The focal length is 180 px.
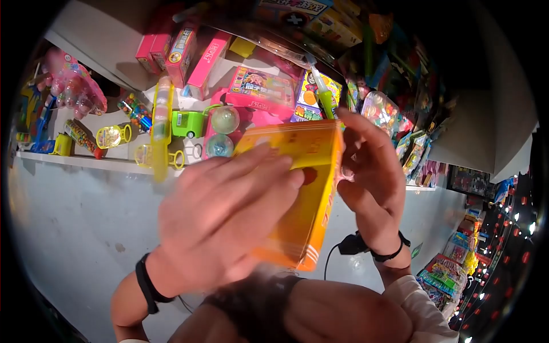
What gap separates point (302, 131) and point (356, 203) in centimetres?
7.1

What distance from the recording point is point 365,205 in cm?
12.3

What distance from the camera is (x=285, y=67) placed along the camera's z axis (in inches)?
12.16

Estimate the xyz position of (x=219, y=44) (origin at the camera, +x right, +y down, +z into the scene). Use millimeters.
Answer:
(-83, -186, 195)

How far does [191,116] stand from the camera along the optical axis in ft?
0.81

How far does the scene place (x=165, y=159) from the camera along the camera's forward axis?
235mm

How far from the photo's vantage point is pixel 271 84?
279 mm

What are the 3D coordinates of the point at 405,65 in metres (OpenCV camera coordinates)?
(0.335, -0.277, 0.299)

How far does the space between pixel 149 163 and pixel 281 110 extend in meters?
0.23

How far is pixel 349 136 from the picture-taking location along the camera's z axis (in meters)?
0.16

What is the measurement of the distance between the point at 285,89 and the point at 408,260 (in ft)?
1.36

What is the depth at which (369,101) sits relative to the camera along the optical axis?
0.975ft

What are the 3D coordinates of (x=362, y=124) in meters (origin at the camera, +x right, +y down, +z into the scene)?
(0.066, -0.037, 0.120)

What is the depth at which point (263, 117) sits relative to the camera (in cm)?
29.8

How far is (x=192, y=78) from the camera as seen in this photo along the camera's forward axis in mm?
194

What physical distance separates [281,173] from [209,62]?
0.20 meters
